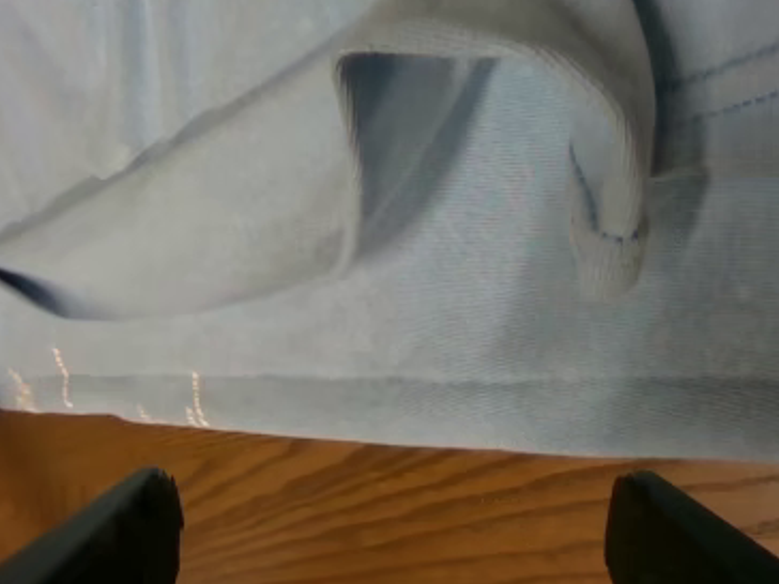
Prompt: Specify the displacement of the fingertips to the cloth located at (x=281, y=93), resolved along the gripper's left-right, up-down and forward-back axes. Tell me briefly.
Response: You'd move 0.029 meters to the left, 0.034 meters up and 0.110 meters forward.

